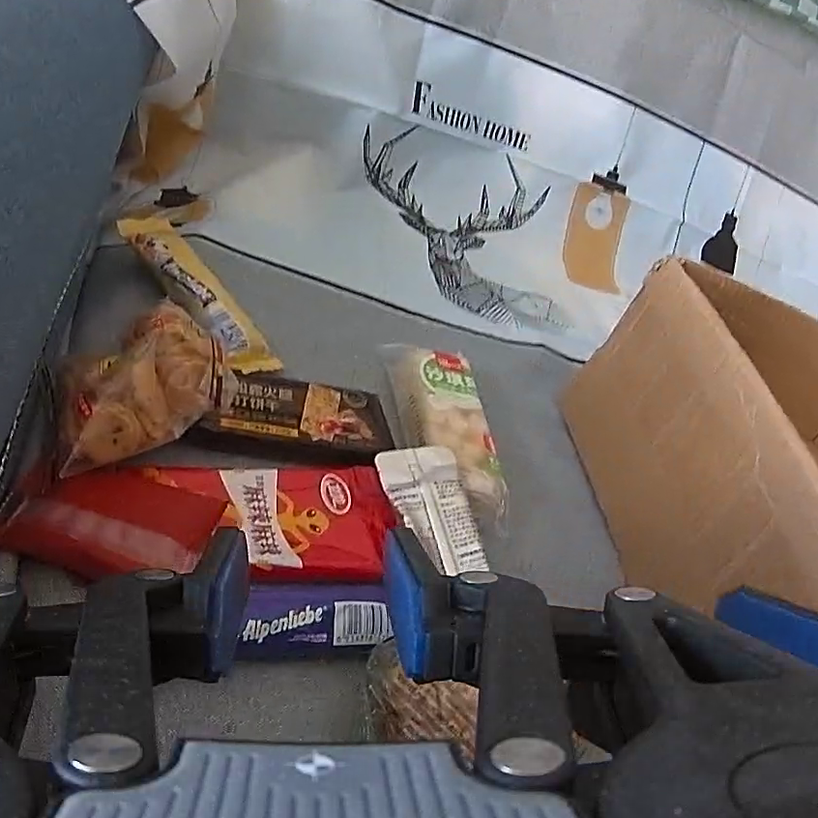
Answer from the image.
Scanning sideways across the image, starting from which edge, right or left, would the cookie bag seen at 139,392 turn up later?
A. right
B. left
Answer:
A
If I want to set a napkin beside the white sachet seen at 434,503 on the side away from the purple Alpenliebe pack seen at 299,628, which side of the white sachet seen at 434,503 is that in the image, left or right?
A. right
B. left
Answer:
A
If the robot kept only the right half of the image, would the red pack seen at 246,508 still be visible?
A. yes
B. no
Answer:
B
